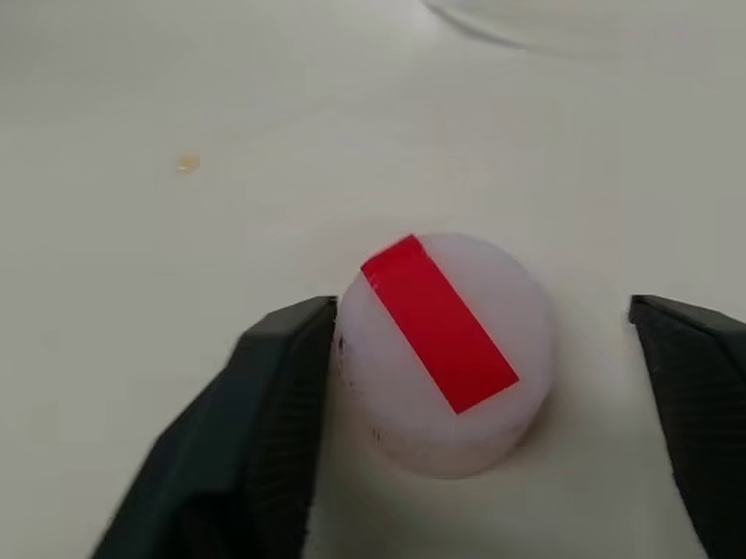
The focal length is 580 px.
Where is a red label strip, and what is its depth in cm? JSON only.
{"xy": [467, 365], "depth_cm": 8.5}
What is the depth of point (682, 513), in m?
0.09
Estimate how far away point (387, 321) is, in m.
0.09
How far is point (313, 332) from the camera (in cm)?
8.0
